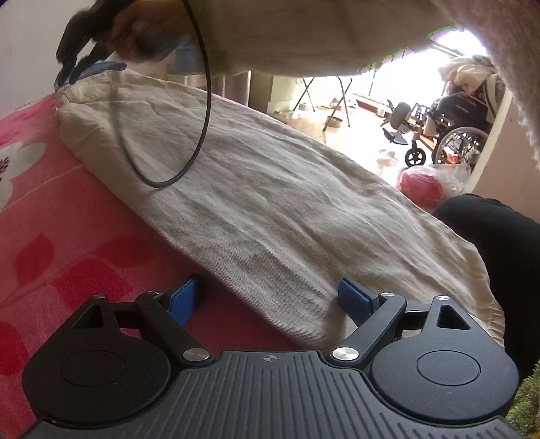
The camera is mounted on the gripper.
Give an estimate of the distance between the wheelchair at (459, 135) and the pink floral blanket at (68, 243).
181.2 cm.
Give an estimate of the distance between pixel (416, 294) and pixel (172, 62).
187.5 cm.
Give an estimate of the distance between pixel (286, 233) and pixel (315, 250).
2.3 cm.
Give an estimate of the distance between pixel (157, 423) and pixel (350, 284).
11.9 cm.
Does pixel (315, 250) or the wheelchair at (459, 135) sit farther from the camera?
The wheelchair at (459, 135).
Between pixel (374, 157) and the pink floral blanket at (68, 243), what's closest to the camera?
The pink floral blanket at (68, 243).
